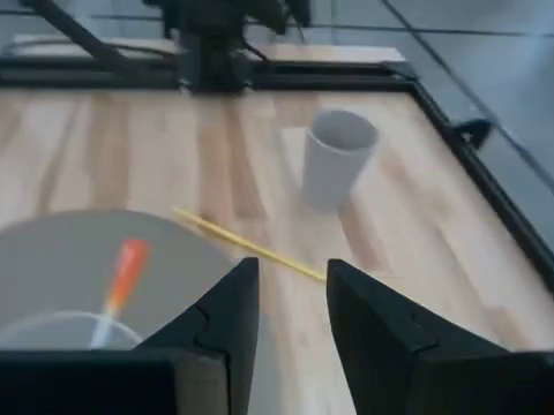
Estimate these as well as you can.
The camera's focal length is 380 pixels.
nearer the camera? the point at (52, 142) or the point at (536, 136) point at (52, 142)
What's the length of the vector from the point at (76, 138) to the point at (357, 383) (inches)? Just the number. 21.0
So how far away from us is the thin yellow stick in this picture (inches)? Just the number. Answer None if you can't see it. 16.8
